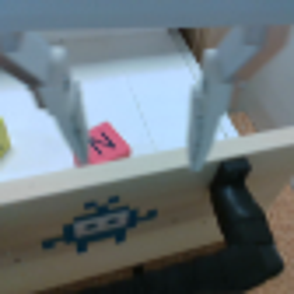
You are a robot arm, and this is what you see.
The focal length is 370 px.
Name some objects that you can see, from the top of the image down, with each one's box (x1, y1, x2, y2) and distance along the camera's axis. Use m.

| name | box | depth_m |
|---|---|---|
| pink letter block | [88, 122, 130, 164] | 0.293 |
| wooden drawer | [0, 126, 294, 294] | 0.263 |

